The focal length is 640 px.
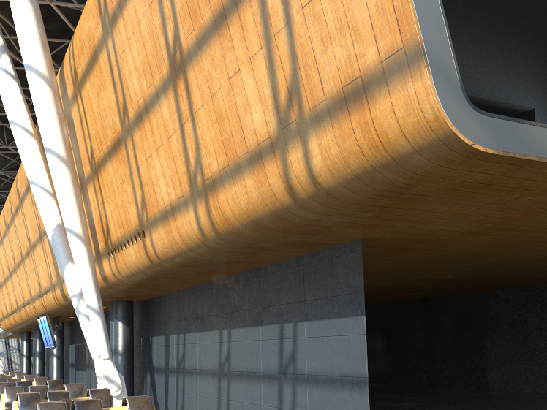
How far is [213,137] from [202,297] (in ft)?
21.2

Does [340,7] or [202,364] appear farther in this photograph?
[202,364]

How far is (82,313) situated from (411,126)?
1223cm

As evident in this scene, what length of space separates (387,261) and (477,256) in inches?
60.1

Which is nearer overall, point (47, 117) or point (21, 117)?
point (47, 117)

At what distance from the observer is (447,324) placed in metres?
22.1

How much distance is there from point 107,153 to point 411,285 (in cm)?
810

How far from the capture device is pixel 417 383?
2321 centimetres

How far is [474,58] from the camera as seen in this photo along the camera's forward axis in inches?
539

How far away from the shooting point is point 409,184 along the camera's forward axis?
19.4 feet

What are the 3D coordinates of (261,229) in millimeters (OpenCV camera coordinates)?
(-151, 307, 8110)

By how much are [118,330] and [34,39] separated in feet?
26.3

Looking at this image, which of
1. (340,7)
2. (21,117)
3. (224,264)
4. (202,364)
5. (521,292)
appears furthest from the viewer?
(521,292)

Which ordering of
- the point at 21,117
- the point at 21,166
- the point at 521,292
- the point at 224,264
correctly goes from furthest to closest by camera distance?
the point at 21,166 → the point at 521,292 → the point at 21,117 → the point at 224,264

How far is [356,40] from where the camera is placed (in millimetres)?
5544

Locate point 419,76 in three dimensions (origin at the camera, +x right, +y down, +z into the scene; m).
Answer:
(1.10, -0.96, 4.96)

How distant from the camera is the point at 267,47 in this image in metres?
6.79

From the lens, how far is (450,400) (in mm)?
16855

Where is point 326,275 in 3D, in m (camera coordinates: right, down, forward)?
(0.79, 1.04, 9.49)

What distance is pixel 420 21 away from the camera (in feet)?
16.3

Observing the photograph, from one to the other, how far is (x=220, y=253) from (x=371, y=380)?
58.7ft

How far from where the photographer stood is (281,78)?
6.66m

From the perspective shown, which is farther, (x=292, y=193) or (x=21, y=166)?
(x=21, y=166)
